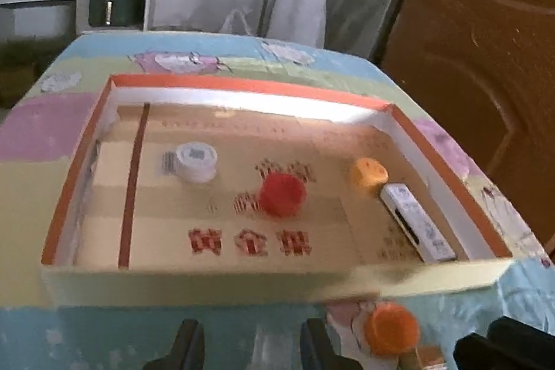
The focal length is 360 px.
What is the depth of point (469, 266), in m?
0.201
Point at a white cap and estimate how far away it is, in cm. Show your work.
Position in the image: (195, 158)
Endpoints: (174, 162), (217, 162)
Apparent span = 217 - 174 = 43 px
True span: about 2.9 cm
Distance = focal length * true span / apparent span = 360 * 2.9 / 43 = 24.3 cm
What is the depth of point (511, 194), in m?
0.580
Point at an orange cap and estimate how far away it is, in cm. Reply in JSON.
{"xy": [391, 330], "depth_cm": 18.2}
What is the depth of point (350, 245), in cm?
23.4
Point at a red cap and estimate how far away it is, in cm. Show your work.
Position in the image: (283, 193)
Endpoints: (261, 187), (302, 202)
Apparent span = sqrt((302 - 261)^2 + (202 - 187)^2) = 44 px
True span: about 2.9 cm
Distance = focal length * true span / apparent span = 360 * 2.9 / 44 = 23.7 cm
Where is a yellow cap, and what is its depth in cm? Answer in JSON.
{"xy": [368, 174], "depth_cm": 27.3}
